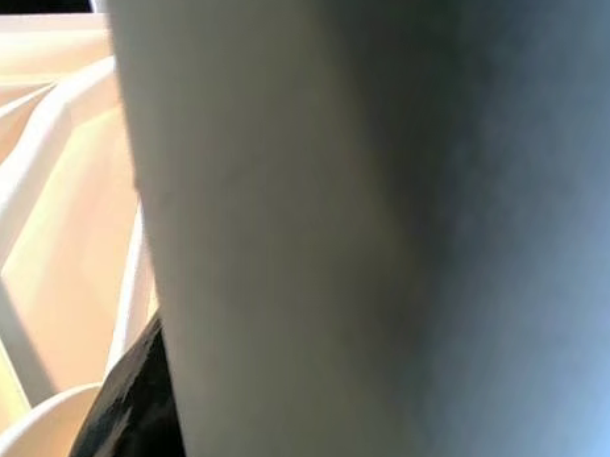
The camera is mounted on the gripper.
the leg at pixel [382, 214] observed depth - 2.0 inches
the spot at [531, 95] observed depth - 1.8 inches
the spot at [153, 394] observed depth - 2.6 inches
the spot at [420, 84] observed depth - 1.8 inches
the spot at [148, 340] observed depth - 2.9 inches
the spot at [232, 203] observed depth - 2.1 inches
